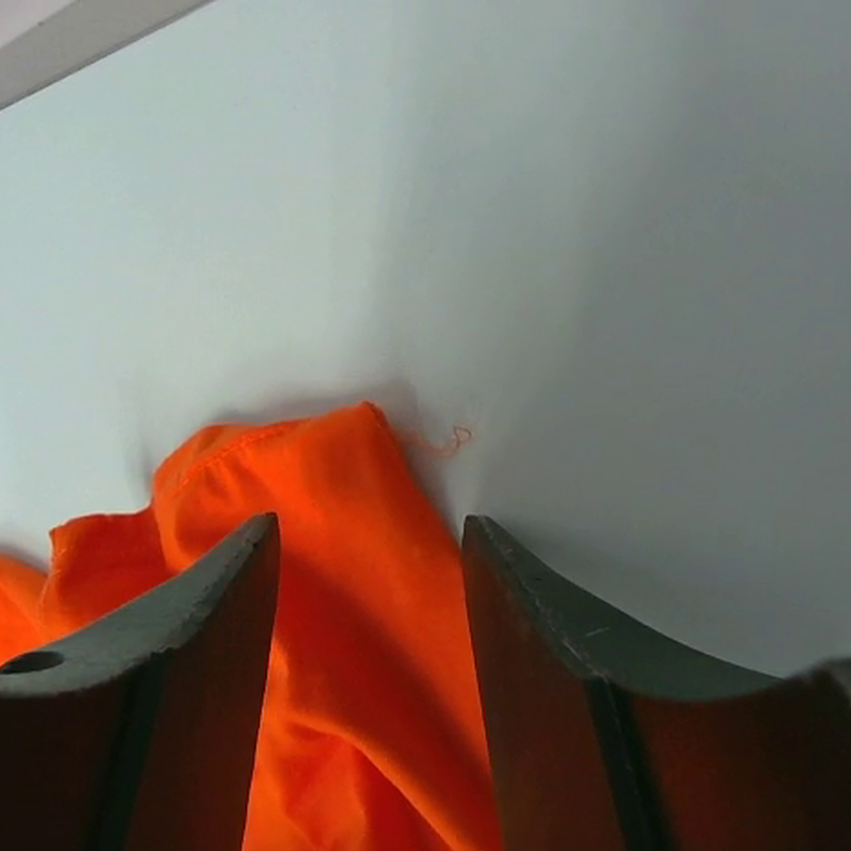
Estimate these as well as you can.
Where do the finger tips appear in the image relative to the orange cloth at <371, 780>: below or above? above
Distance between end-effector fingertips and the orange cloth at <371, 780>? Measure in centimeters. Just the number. 6.8
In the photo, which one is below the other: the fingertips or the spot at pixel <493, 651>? the spot at pixel <493, 651>
